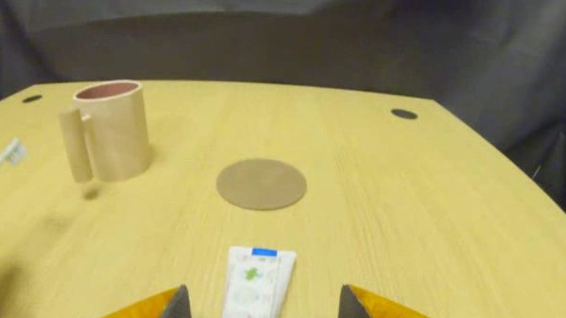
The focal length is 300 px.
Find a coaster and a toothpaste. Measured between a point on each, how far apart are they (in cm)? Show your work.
Coaster: pixel (262, 184), depth ~ 29.1 cm
Toothpaste: pixel (257, 267), depth ~ 18.7 cm
Offset in the image plane ~ 5.3 cm
Depth offset = 29.1 - 18.7 = 10.4 cm
Total distance = sqrt(offset in the image plane**2 + depth offset**2) = sqrt(5.3**2 + 10.4**2) = 11.7 cm
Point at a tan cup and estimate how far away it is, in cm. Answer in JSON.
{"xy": [106, 139], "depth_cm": 25.5}
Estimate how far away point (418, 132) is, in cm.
42.8
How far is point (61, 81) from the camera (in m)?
0.625
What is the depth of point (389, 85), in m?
0.597
